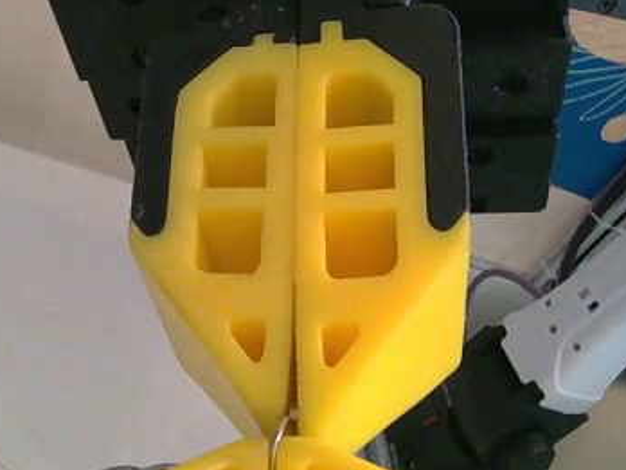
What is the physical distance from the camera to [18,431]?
16.83 inches

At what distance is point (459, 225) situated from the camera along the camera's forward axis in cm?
9.9

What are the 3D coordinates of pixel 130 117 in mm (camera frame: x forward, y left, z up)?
(154, 41, 26)

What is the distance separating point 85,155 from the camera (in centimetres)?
69.6

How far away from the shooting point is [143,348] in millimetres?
522

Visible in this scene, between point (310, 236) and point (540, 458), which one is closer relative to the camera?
point (310, 236)

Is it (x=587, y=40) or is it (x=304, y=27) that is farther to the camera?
(x=587, y=40)

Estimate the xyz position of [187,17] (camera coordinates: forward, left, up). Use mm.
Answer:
(133, 24, 42)

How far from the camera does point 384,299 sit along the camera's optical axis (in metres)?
0.10

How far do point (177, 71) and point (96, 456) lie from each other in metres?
0.39

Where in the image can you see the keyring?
(281, 433)

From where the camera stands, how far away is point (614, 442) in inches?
28.83

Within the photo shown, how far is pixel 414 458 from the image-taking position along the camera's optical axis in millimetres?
538

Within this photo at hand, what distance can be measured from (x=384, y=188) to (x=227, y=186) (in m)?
0.02

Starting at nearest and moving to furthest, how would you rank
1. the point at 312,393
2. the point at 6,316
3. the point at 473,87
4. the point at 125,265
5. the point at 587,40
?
the point at 312,393, the point at 473,87, the point at 6,316, the point at 125,265, the point at 587,40

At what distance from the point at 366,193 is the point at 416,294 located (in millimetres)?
17

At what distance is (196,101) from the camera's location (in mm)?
112

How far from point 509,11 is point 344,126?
0.167ft
